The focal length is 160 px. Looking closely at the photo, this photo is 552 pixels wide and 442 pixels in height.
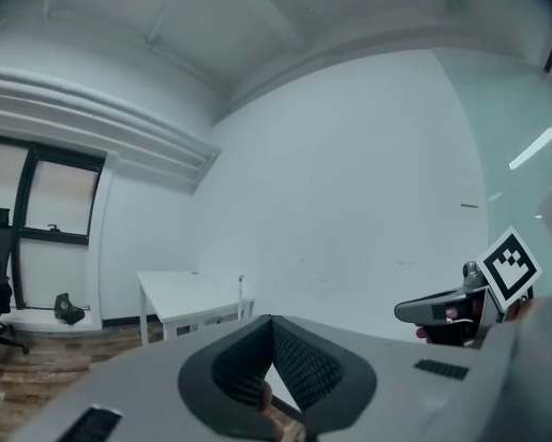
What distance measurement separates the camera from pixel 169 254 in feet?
5.541

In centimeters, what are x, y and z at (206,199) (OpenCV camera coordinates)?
(-75.2, -24.7, 167.6)

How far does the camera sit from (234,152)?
1.520 metres

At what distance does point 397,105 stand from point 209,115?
2154 millimetres

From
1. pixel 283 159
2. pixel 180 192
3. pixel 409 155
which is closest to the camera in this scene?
pixel 409 155

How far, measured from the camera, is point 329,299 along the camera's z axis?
0.754 metres

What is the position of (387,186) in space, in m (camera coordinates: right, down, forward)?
(0.537, -0.177, 0.698)

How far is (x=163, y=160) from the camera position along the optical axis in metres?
1.618

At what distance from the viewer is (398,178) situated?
0.671m

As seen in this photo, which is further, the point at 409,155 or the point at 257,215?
the point at 257,215

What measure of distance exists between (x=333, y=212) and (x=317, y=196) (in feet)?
0.449

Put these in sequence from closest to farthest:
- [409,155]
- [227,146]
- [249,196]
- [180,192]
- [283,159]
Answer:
1. [409,155]
2. [283,159]
3. [249,196]
4. [227,146]
5. [180,192]

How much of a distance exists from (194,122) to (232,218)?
4.814ft

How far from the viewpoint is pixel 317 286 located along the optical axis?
31.70 inches

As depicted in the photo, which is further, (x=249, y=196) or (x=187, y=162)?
(x=187, y=162)

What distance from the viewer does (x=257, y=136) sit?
1.348 meters

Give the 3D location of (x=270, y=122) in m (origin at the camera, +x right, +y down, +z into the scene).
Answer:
(-0.043, -0.840, 1.289)

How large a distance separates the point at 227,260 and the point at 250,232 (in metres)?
0.333

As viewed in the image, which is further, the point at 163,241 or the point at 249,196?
the point at 163,241

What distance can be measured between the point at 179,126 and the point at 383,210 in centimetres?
170.5

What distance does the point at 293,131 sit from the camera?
1.118m

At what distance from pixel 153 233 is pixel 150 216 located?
19.5 cm

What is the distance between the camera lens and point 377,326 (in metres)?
0.589
